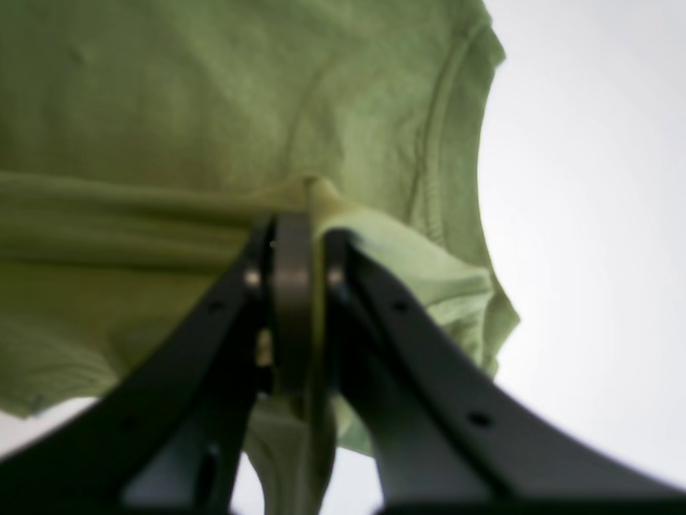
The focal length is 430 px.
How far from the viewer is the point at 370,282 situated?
0.302 ft

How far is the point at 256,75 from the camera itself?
0.23 metres

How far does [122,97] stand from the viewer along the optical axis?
21.9 centimetres

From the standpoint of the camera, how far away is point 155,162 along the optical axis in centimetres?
21.3

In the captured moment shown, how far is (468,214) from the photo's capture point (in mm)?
218

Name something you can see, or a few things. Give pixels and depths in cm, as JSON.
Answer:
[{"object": "T-shirt", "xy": [119, 101], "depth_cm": 21.8}]

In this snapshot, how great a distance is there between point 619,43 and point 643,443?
21.4cm

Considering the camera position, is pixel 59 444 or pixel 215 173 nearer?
pixel 59 444

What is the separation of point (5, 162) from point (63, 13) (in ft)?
0.30

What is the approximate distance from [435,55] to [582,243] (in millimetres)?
125

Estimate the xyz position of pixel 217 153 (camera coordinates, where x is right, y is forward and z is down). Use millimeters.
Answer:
(-64, 217, -53)

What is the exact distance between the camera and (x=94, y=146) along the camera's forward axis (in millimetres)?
211

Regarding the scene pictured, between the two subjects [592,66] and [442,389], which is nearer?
[442,389]

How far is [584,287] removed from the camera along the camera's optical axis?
0.715ft

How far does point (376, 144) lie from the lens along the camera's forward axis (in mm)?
224

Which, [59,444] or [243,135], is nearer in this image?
[59,444]

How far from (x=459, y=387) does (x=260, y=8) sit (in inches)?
9.68

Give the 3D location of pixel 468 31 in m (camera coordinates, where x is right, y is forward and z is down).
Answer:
(0.069, 0.247, -0.125)
